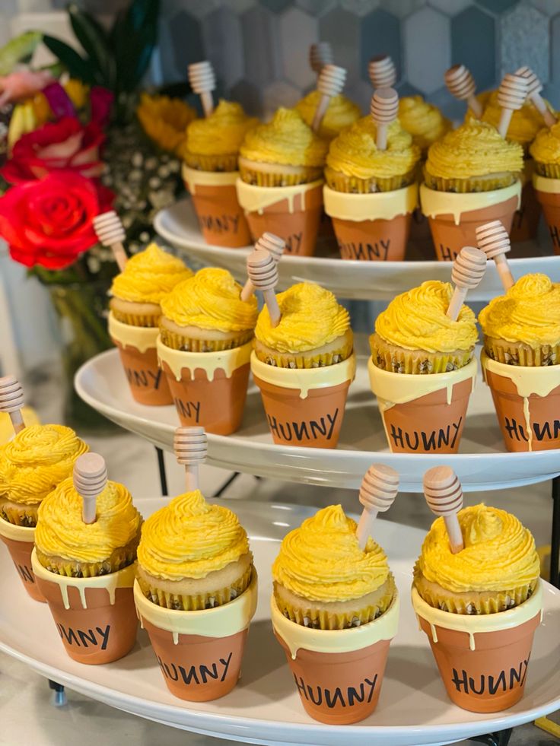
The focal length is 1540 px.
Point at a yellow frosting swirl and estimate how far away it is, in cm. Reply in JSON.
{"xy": [480, 553], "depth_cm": 78.5}
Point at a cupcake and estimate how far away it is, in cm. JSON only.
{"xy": [334, 616], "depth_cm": 79.0}
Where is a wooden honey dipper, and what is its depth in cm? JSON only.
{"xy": [445, 501], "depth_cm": 76.4}
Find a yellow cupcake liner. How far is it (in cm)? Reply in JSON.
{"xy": [197, 598], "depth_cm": 81.6}
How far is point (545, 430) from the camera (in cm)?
87.2
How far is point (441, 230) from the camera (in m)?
0.935
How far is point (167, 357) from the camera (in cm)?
94.7
